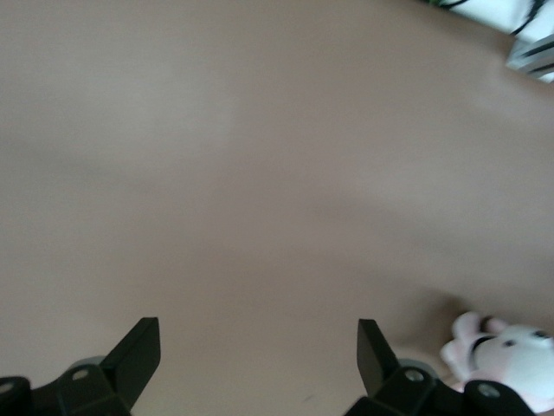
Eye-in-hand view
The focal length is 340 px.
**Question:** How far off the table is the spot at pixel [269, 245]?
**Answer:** about 0.0 centimeters

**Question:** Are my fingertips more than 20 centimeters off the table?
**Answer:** yes

